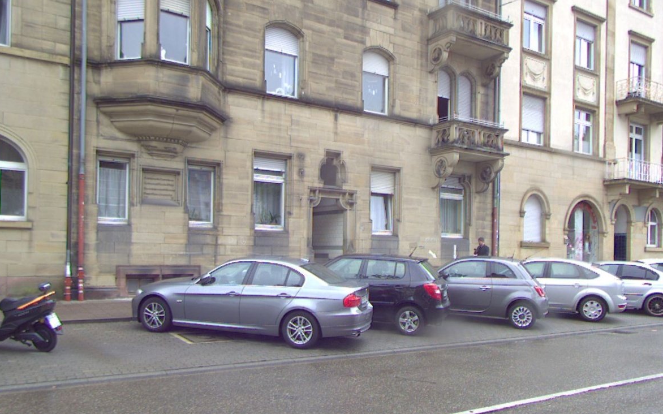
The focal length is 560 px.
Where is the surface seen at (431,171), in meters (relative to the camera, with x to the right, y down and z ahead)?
(3.38, -1.13, 19.35)

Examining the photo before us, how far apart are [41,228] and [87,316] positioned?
3.21 metres

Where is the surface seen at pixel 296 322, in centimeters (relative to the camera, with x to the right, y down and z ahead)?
(-58, 184, 906)

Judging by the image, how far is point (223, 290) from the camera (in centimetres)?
939

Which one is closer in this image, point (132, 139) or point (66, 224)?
point (66, 224)

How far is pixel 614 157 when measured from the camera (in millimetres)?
25348

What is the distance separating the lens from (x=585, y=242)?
25690mm

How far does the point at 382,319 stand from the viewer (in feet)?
39.6

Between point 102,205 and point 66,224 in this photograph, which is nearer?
point 66,224

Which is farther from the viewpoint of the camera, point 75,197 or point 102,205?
point 102,205

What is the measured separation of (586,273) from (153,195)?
36.7 ft

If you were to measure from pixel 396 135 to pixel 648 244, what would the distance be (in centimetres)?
1651

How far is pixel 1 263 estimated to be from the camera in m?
11.8

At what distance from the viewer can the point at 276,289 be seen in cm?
915

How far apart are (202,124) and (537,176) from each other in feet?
47.7

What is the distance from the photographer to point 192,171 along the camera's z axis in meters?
15.3

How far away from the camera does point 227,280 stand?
9.32 metres

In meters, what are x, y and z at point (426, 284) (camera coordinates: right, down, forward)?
(1.86, 1.46, 10.96)

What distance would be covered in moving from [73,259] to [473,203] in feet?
45.9

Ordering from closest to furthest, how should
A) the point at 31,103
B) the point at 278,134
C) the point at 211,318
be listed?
1. the point at 211,318
2. the point at 31,103
3. the point at 278,134

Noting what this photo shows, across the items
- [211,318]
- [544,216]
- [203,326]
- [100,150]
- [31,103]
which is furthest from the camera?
[544,216]

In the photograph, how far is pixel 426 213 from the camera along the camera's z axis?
63.9 ft

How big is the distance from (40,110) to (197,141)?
3825mm
